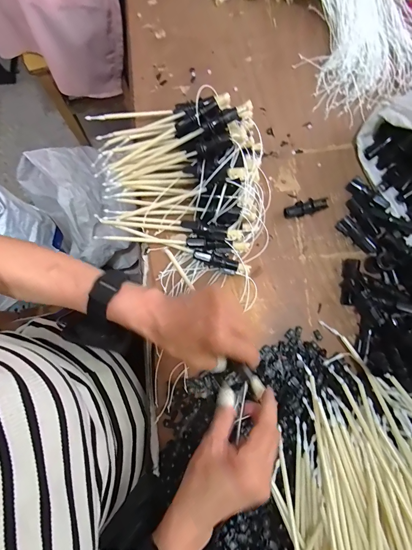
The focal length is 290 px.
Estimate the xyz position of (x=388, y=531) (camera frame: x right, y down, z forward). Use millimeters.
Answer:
(193, 271, 306)

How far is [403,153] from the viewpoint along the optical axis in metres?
0.44

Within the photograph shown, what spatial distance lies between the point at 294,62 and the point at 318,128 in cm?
12.7

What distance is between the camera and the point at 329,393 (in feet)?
1.25

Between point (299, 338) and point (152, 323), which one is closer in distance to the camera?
point (152, 323)

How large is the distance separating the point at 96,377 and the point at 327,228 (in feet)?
1.28

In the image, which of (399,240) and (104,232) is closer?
(399,240)

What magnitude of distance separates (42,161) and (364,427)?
816mm

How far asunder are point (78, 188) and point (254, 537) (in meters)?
0.72

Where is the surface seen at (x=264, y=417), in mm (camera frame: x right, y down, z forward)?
(56, 135, 273)

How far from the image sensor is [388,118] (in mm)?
410

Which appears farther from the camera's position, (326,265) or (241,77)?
(241,77)

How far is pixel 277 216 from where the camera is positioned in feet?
1.48

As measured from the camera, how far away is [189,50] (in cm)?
50.5

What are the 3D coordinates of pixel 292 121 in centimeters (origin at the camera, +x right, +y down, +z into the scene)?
(14.4, -25.6, 48.4)

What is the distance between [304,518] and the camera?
0.34 m

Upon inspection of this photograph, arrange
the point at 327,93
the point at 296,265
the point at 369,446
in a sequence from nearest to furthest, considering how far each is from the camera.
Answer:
1. the point at 369,446
2. the point at 296,265
3. the point at 327,93

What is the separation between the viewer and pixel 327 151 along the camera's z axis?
473 mm

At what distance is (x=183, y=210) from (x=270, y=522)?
415mm

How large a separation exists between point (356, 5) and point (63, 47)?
0.64 m

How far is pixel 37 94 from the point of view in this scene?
1282mm

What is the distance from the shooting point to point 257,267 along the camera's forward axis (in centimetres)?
43.0

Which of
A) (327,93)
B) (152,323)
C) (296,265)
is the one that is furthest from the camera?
(327,93)
